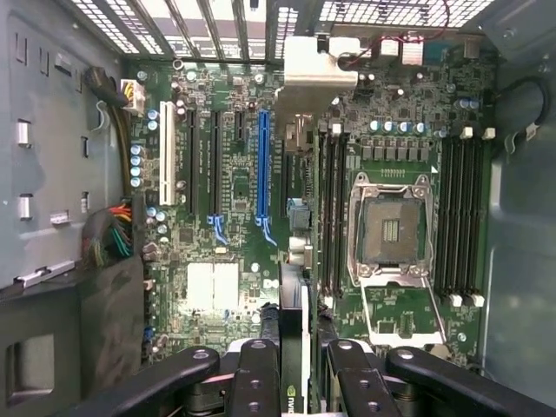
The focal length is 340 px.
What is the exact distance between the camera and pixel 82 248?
233 mm

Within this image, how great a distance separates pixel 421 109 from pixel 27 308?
31.8 cm

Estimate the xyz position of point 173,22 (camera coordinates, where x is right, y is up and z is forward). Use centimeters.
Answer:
(-6.9, 12.7, 22.7)

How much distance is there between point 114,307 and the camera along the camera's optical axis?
0.744 feet

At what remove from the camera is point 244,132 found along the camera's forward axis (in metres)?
0.291

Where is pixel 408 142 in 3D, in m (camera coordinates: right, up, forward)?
(0.117, 0.062, 0.304)

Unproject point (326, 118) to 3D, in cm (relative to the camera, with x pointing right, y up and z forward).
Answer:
(4.3, 8.2, 30.0)

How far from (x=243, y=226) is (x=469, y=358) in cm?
24.7

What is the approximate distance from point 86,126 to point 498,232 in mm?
345

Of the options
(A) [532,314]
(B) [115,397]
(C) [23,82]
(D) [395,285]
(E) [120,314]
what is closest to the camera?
(B) [115,397]

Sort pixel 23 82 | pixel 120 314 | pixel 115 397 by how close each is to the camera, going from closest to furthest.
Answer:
pixel 115 397
pixel 23 82
pixel 120 314

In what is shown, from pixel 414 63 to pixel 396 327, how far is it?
9.04 inches

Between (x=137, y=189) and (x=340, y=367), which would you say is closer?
(x=340, y=367)

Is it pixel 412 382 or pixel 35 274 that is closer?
pixel 412 382

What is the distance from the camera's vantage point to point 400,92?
0.951ft

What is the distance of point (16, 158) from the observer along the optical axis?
172 millimetres

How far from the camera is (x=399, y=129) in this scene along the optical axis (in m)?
0.299

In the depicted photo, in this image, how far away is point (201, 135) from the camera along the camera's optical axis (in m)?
0.296

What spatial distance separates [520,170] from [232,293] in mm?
263

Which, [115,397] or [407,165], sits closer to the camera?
[115,397]

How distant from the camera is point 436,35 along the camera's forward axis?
27.2cm

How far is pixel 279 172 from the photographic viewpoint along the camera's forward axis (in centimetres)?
30.0

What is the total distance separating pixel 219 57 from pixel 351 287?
0.757 ft
